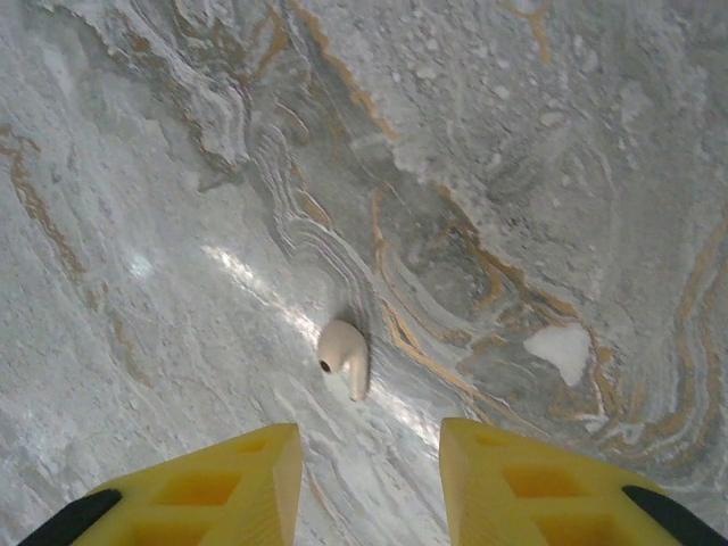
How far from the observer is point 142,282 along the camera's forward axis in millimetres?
175

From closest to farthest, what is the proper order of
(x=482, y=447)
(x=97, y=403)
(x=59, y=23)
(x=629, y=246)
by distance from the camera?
(x=482, y=447) → (x=629, y=246) → (x=59, y=23) → (x=97, y=403)

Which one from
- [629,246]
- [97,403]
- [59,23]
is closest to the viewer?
[629,246]

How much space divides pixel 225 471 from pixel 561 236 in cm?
11.3

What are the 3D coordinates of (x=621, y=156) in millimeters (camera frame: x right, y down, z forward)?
(73, -33, 125)

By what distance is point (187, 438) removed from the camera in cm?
19.1

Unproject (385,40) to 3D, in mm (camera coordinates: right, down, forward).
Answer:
(6, -70, 132)

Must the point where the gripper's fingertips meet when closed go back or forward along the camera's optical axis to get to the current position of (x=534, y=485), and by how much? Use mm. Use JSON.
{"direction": "back", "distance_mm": 21}

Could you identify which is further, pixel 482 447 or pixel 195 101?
pixel 195 101

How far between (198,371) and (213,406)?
0.02 m

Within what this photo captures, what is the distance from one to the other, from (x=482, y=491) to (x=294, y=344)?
112 millimetres

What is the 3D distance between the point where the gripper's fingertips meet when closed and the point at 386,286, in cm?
6.6

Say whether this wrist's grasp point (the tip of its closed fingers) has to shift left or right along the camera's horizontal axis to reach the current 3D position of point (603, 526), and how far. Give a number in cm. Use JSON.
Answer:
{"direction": "right", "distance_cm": 3.0}

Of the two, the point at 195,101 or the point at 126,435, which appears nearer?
the point at 195,101

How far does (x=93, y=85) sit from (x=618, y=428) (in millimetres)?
217

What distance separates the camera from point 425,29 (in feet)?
0.42

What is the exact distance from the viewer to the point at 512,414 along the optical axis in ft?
0.50

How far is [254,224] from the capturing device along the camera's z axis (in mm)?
157

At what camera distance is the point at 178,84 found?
0.493ft

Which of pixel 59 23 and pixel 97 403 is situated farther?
pixel 97 403

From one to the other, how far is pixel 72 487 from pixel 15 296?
3.89 inches

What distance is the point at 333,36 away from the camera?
0.443ft

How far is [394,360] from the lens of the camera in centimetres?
15.8

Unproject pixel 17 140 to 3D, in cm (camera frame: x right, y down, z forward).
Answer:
(-13.5, -5.2, 17.1)

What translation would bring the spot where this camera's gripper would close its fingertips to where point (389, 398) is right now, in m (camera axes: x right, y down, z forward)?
(0.008, 0.010, 0.069)

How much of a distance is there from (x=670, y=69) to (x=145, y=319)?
0.20 metres

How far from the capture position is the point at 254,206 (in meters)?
0.15
